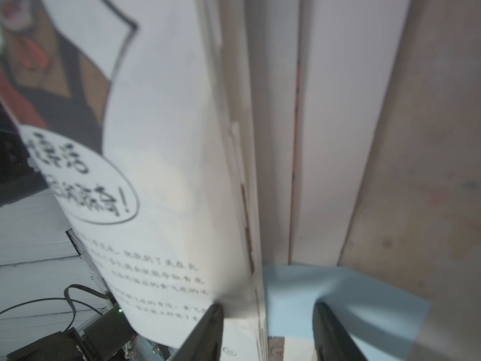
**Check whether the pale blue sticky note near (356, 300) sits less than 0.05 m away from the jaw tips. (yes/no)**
Yes

